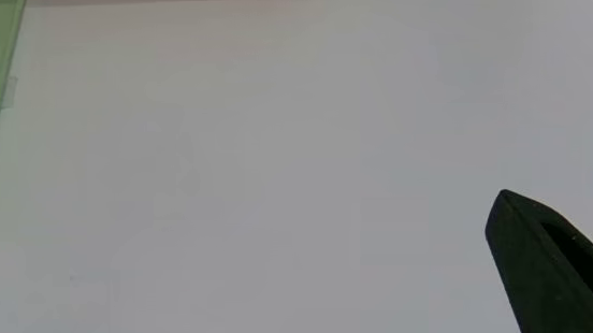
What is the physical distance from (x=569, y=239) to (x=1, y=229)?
268 mm

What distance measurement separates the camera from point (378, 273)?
0.321 meters

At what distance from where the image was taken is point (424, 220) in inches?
13.75

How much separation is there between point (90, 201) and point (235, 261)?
0.261 feet

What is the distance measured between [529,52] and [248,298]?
0.861ft

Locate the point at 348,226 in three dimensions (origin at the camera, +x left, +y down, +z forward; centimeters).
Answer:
(-2.3, 2.9, 34.1)

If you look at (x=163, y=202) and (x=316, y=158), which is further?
(x=316, y=158)

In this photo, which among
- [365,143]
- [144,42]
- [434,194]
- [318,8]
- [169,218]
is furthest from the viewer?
[318,8]

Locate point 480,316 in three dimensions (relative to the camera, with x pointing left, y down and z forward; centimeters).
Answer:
(-7.6, 6.4, 31.0)

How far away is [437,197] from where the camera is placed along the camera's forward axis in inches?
14.25

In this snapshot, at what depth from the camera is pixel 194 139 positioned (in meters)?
0.375

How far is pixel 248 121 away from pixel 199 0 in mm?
133

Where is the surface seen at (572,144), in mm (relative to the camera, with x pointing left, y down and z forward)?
(-141, -10, 405)

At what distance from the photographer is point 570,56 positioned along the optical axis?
0.469 m

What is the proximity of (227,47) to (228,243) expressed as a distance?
0.162 metres

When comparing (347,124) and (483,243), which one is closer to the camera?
(483,243)

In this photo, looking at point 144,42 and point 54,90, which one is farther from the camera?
point 144,42

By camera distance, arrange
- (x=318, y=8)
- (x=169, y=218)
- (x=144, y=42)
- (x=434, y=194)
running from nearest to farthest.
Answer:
(x=169, y=218)
(x=434, y=194)
(x=144, y=42)
(x=318, y=8)

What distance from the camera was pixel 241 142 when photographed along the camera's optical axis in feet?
1.238

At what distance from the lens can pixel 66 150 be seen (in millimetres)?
358

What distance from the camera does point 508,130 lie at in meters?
0.408

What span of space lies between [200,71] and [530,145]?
0.609 feet

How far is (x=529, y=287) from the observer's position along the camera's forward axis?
0.115 metres
